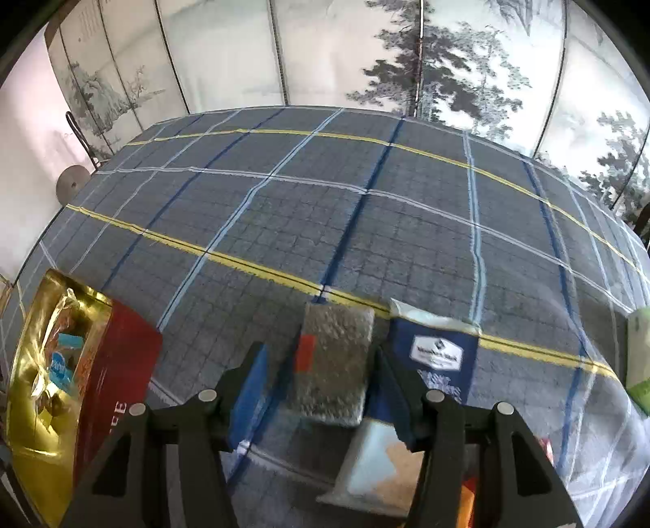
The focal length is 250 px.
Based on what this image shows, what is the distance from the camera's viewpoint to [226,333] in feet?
0.503

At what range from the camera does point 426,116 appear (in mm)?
643

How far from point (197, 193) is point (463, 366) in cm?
29.0

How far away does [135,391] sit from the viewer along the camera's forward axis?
121 mm

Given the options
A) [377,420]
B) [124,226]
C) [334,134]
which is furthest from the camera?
[334,134]

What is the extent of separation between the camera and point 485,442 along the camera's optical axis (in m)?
0.056

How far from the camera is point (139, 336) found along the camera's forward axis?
129mm

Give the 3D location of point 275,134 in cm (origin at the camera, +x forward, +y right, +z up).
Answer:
(30.5, -6.4, 20.7)

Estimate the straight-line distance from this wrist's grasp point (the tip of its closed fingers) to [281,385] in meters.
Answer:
0.033

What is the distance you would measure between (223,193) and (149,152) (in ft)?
1.010

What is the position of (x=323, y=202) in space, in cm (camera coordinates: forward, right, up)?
(21.3, 0.3, 6.9)

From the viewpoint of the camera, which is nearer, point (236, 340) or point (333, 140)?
point (236, 340)

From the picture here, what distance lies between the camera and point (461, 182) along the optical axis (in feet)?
0.735

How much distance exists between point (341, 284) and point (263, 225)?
87mm

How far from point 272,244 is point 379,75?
2.570ft

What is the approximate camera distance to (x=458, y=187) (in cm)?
22.0

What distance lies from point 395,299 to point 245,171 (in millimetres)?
216

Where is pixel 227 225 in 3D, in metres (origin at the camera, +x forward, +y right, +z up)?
(0.209, -0.083, 0.050)

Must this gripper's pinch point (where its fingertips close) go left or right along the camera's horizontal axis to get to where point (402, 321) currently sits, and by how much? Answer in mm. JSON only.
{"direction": "right", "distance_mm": 45}

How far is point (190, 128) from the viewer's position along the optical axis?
384 millimetres

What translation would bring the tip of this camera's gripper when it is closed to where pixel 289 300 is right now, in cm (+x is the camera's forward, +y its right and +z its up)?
(3.4, -2.1, 2.4)

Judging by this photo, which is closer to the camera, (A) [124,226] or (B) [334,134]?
(A) [124,226]

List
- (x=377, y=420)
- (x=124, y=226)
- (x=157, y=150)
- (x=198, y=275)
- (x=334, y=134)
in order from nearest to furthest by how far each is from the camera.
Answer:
(x=377, y=420)
(x=198, y=275)
(x=124, y=226)
(x=334, y=134)
(x=157, y=150)

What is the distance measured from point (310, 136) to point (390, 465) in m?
0.347

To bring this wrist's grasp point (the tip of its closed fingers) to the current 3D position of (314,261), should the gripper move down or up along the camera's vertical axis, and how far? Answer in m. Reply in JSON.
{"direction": "up", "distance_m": 0.050}

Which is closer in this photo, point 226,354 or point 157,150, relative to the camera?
point 226,354

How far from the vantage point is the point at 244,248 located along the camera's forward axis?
0.627 feet
